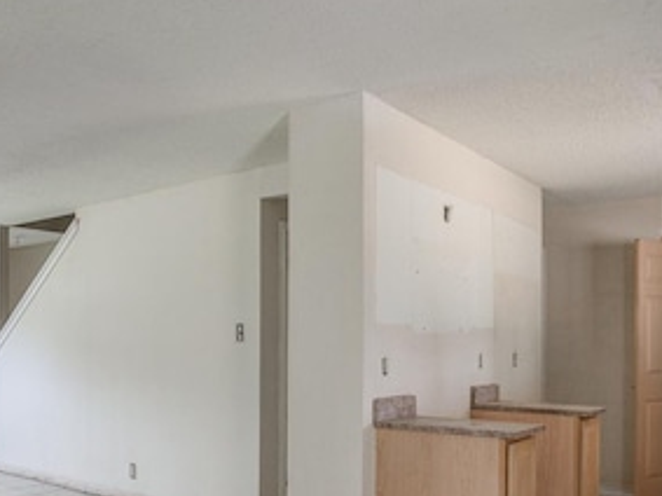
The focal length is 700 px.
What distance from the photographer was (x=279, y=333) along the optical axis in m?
4.99

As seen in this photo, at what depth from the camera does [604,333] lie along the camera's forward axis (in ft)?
20.9

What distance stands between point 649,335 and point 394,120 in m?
3.31

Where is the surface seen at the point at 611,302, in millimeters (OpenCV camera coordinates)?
(2360, 511, 6387)

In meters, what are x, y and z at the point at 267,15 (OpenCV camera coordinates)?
(-0.25, -0.86, 2.75)

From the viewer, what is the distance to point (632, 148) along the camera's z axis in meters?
4.77

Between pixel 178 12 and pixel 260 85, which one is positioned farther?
pixel 260 85

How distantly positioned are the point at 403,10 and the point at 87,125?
2.01 m

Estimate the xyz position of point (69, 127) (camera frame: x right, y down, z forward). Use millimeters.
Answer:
(-1516, -688, 3966)

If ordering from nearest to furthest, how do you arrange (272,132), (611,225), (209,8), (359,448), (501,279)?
(209,8) < (359,448) < (272,132) < (501,279) < (611,225)

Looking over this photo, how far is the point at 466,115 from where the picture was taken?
13.3ft

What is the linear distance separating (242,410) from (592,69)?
9.81 ft

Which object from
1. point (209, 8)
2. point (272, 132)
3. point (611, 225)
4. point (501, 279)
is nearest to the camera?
point (209, 8)

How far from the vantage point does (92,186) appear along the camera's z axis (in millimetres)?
5397

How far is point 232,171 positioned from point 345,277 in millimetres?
1887

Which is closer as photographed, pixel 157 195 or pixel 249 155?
pixel 249 155

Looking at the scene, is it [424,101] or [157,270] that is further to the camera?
[157,270]

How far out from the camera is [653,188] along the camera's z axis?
600cm

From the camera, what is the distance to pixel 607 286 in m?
6.42

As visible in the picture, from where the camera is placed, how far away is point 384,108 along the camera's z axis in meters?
3.80

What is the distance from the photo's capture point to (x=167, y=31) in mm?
2822

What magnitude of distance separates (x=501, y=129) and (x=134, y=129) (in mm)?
2114

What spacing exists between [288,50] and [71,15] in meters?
0.89
